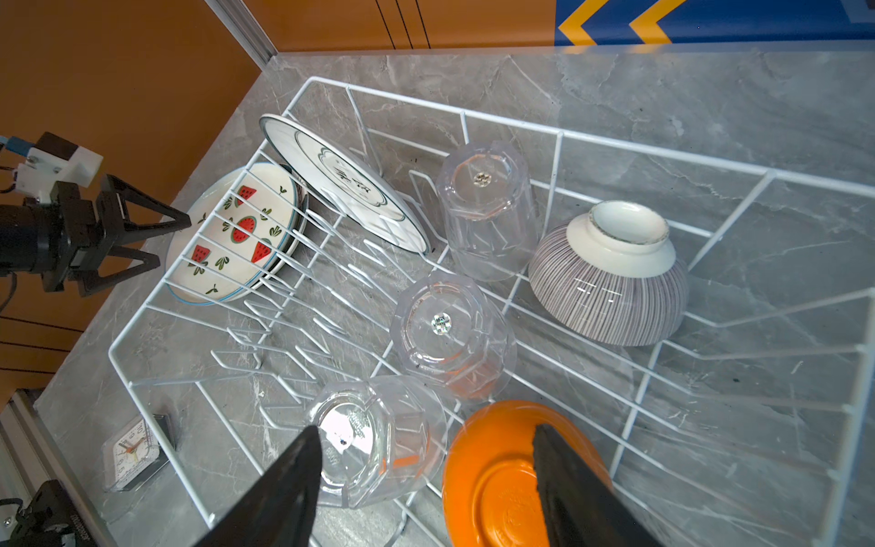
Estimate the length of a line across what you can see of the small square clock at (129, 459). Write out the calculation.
True size ~ 6.7 cm
Edges: (110, 437), (146, 480)
Size in the image = sqrt((146 - 110)**2 + (480 - 437)**2) = 56 px
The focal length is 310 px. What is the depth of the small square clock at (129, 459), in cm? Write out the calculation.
Depth = focal length * true size / size in the image = 310 * 6.7 / 56 = 37.1 cm
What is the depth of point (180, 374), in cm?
40.1
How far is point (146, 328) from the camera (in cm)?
45.6
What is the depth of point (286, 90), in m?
0.582
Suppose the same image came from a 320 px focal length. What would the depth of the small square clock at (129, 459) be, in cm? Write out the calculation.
Depth = focal length * true size / size in the image = 320 * 6.7 / 56 = 38.3 cm
